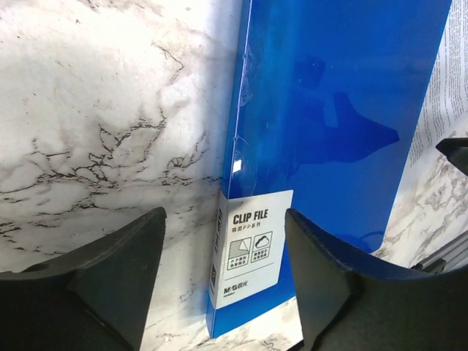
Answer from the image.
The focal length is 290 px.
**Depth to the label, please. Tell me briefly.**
17 cm or so.

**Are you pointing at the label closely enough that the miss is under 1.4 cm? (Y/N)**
N

